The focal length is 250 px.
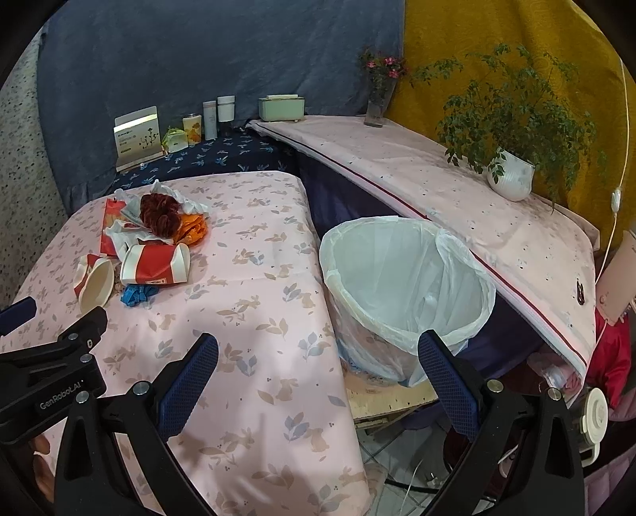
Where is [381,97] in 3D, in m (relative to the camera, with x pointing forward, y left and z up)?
(0.995, -0.307, 0.852)

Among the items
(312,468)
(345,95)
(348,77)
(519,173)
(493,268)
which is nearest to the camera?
(312,468)

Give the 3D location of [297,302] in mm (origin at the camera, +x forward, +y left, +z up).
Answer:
(285, 26, -41)

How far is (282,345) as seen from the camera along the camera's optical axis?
24.5cm

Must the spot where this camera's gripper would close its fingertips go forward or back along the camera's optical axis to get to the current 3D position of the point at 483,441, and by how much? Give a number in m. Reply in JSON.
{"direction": "back", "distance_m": 0.088}

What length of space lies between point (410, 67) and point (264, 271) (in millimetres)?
1201

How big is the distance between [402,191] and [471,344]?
1.498ft

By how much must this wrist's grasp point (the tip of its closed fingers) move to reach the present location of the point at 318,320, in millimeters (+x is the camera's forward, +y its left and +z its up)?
(140, 2, -23)

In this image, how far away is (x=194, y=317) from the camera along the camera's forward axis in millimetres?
258

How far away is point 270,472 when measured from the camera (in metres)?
0.149

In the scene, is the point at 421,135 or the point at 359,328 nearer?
the point at 359,328

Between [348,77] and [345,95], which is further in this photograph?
[345,95]

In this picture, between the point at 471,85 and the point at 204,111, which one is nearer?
the point at 471,85

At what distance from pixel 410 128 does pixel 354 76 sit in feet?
1.346

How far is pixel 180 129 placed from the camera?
0.832 meters

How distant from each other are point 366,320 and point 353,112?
1327 millimetres

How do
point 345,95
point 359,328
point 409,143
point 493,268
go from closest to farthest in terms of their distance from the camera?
point 359,328
point 493,268
point 409,143
point 345,95

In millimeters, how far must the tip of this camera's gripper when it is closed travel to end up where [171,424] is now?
89

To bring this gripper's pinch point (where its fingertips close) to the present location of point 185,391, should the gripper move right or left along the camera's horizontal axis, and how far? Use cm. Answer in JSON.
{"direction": "left", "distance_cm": 5.0}

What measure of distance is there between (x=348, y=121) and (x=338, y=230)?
960mm

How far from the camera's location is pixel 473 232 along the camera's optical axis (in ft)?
1.232

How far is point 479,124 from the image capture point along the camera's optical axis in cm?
51.4

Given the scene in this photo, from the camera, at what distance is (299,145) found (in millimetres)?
705

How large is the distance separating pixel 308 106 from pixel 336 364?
126.0 centimetres

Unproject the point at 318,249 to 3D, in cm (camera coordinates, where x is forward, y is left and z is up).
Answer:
(39.8, 0.2, 2.9)

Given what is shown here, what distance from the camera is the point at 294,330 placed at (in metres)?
0.257

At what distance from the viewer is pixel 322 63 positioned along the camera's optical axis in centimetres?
91.0
